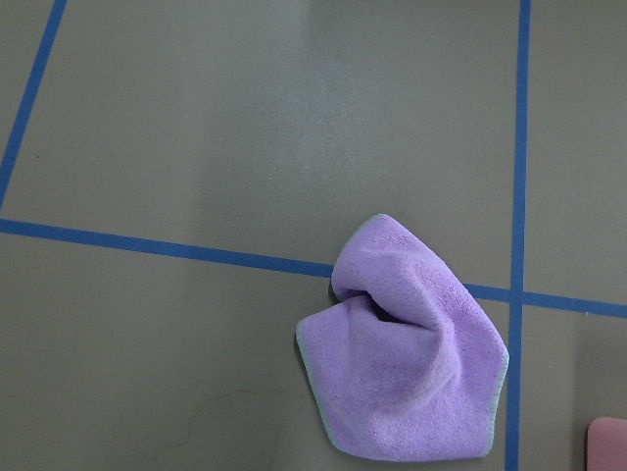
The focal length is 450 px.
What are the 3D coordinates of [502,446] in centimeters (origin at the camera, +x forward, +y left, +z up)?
(32.3, -13.4, -15.2)

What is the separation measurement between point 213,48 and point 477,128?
22.9 centimetres

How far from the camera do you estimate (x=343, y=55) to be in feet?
1.253

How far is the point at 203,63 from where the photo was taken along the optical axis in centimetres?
37.1

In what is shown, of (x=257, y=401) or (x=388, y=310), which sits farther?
(x=257, y=401)

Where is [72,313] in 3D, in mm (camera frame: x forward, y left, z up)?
(321, 172, -56)

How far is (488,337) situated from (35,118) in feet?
1.244

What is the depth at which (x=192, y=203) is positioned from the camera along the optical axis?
0.345 metres

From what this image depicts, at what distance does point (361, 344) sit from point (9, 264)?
25.7 cm

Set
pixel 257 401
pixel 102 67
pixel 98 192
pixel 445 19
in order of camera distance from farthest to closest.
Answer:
pixel 445 19
pixel 102 67
pixel 98 192
pixel 257 401

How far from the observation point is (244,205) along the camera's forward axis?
13.68 inches

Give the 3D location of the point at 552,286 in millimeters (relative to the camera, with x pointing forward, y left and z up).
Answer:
(351, -184, -40)

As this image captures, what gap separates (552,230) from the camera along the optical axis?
0.361 meters

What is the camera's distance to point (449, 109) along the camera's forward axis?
378 millimetres

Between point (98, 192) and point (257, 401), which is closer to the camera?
point (257, 401)

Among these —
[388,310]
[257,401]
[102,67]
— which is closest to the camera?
[388,310]

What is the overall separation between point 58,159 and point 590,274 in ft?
1.383

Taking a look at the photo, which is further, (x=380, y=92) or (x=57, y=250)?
(x=380, y=92)

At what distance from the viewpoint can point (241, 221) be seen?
1.131 feet

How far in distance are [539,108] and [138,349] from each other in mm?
373

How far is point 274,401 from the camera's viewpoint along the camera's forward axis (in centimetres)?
31.8

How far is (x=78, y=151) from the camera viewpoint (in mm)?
347

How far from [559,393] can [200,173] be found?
1.038 feet
